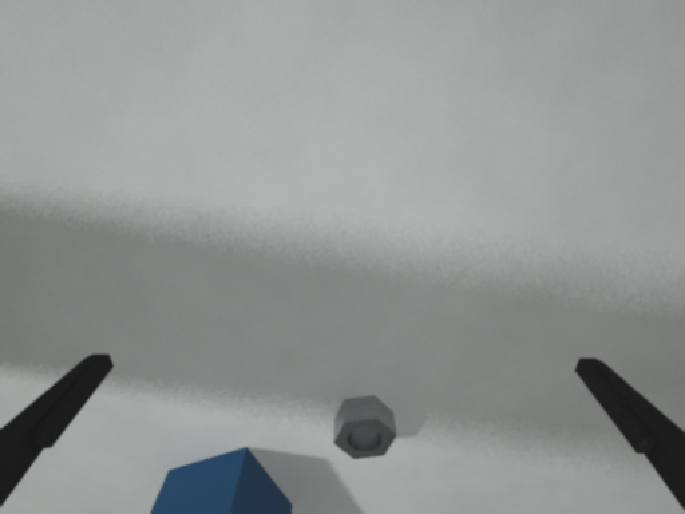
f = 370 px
* **wrist-cam vertical offset from the gripper axis to the nut near 364,437 (mm; positive means down):** 100
* **finger-to-spot at pixel 325,407 gap (mm):** 106
* **distance from fingertips to the spot at pixel 23,76 (mm):** 133
* **the nut near 364,437 L/R of the jaws:** right
